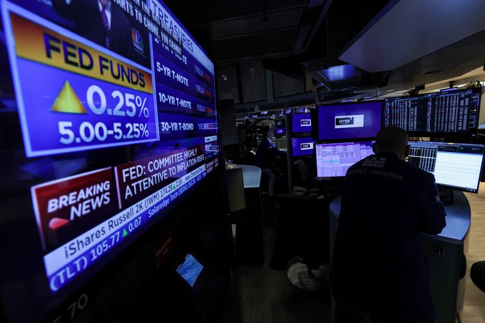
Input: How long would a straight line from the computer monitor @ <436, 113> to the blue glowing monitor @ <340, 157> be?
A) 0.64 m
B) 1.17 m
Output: A)
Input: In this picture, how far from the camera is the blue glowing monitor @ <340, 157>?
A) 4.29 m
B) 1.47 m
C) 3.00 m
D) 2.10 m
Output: D)
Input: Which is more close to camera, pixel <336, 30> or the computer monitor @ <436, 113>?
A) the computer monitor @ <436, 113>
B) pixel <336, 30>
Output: A)
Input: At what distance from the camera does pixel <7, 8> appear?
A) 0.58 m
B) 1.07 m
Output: A)
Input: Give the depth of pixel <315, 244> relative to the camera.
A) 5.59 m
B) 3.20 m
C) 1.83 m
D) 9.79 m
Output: C)
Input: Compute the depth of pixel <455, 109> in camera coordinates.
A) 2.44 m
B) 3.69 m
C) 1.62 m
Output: C)
